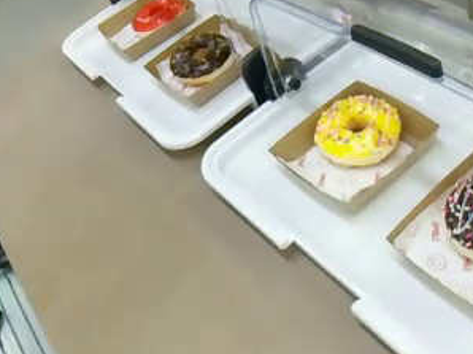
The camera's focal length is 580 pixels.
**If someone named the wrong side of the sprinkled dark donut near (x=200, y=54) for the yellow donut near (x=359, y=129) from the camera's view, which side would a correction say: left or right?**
right

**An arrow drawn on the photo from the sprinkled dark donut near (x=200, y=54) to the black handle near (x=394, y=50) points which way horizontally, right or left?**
right

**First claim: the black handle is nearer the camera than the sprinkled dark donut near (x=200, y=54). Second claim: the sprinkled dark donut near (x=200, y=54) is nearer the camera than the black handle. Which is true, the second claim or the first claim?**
the first claim

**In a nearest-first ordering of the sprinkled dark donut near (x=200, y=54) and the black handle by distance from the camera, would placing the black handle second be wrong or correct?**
wrong

